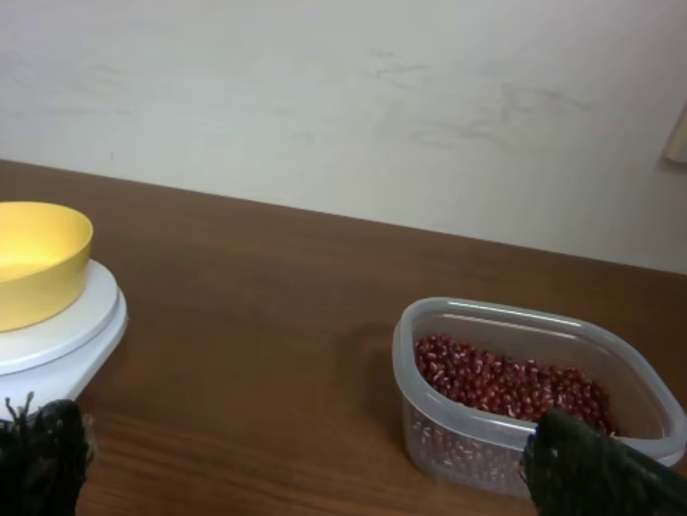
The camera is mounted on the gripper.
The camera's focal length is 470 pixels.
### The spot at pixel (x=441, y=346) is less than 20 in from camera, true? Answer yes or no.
yes

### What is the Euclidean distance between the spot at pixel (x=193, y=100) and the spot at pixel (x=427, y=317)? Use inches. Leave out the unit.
16.8

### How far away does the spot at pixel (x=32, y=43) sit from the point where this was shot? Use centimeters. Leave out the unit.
56.3

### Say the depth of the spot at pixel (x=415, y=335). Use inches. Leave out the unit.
12.8

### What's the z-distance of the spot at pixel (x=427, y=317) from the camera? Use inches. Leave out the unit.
13.1

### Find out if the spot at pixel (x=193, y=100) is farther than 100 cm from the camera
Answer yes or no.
no

